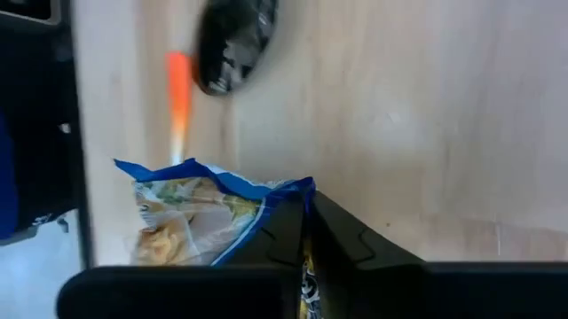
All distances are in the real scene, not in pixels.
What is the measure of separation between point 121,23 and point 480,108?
201mm

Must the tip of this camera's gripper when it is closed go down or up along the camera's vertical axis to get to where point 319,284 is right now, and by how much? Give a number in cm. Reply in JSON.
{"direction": "down", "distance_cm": 2.4}

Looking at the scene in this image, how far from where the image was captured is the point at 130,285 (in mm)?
35

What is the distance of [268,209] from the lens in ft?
0.365

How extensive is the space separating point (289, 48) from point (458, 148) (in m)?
0.081

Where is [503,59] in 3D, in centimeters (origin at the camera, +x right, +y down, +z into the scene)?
(7.4, -3.3, 9.6)

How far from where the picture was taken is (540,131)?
0.307 ft

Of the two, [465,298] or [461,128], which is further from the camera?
[461,128]

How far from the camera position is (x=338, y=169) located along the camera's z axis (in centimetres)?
12.7

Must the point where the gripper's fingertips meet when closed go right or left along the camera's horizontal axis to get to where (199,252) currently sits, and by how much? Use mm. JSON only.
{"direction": "left", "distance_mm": 44}

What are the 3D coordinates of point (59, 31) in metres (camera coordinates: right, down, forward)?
(-0.156, -0.089, 0.200)

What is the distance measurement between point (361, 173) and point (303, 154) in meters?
0.027

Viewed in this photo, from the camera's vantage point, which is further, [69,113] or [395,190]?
[69,113]

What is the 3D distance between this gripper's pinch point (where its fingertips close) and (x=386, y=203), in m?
0.034

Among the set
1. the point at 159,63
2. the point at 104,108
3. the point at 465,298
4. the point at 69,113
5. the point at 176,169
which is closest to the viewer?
the point at 465,298

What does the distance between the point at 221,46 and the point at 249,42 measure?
0.060 ft

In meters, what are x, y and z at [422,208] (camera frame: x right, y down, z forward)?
(0.055, 0.020, 0.113)

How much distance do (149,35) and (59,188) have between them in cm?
15.6

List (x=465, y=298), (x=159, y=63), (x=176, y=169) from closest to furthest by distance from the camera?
(x=465, y=298), (x=176, y=169), (x=159, y=63)

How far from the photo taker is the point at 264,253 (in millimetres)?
63

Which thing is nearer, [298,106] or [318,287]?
[318,287]

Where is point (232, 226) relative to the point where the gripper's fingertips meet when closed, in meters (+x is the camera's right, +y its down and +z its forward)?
(-0.031, 0.009, 0.005)

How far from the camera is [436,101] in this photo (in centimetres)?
10.6

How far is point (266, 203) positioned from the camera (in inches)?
4.41

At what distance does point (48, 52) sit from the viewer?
211mm

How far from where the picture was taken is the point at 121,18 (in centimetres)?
18.0

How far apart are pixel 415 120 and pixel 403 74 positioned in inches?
0.72
